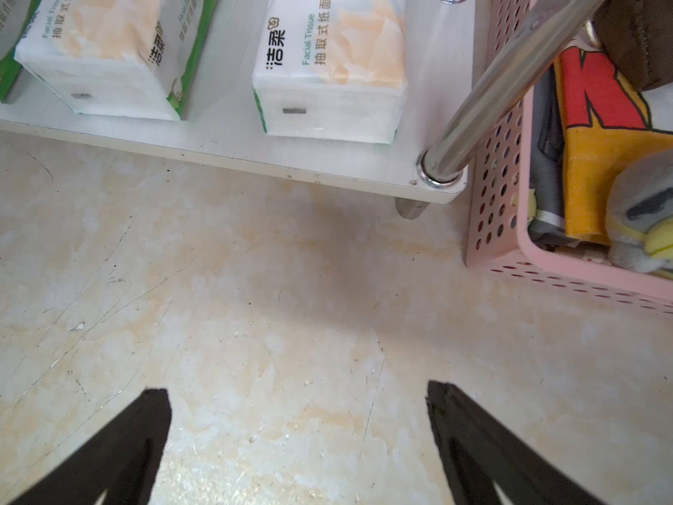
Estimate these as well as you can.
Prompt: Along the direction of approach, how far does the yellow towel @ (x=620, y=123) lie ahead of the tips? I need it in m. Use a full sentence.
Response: In the gripper's forward direction, the gap from the tips to the yellow towel @ (x=620, y=123) measures 0.144 metres.

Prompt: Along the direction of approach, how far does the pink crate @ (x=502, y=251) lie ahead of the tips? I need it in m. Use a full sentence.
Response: In the gripper's forward direction, the gap from the tips to the pink crate @ (x=502, y=251) measures 0.106 metres.

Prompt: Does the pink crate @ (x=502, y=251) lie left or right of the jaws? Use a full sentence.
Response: The pink crate @ (x=502, y=251) lies to the gripper's right.

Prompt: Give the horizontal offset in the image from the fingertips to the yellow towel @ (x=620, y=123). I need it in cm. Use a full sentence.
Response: The left/right displacement of the yellow towel @ (x=620, y=123) relative to the tool tip is 21.6 centimetres right.

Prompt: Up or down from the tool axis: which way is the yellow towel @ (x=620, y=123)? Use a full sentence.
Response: In the gripper frame, the vertical direction toward the yellow towel @ (x=620, y=123) is up.

